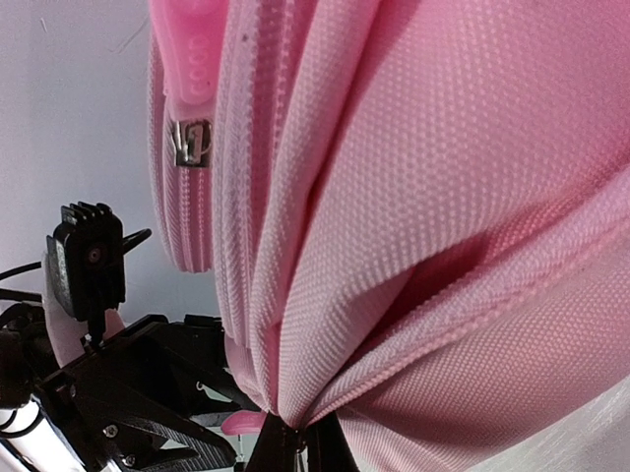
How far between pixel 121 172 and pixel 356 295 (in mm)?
568

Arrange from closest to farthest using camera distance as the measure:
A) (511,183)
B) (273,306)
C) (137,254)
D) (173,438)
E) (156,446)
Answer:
(511,183)
(273,306)
(173,438)
(156,446)
(137,254)

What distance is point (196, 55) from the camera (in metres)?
0.08

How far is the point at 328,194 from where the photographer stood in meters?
0.07

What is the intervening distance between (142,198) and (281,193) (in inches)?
22.08

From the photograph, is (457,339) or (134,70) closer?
(457,339)

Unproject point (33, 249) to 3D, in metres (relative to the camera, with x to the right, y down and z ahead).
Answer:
(-0.581, 0.026, 0.557)

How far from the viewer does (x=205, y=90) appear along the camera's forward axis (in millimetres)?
81

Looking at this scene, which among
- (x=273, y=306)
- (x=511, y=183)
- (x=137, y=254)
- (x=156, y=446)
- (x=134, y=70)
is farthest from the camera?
(x=137, y=254)

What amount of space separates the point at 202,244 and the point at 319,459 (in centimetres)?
7.2

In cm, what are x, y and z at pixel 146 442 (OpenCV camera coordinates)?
(-8.6, 10.9, 14.3)

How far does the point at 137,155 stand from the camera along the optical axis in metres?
0.50

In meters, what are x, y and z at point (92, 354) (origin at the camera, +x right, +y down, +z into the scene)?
(-0.116, 0.063, 0.150)

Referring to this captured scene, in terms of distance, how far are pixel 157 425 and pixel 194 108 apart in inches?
5.04

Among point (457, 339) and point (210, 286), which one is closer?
point (457, 339)

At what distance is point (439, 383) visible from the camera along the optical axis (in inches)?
2.91

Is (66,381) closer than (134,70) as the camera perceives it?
Yes

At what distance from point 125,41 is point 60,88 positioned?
13.6 centimetres

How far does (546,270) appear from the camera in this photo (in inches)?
2.12

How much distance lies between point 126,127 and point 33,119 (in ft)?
0.60

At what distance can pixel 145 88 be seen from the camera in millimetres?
442

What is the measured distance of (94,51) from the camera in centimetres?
39.0

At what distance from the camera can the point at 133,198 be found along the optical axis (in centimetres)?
54.4
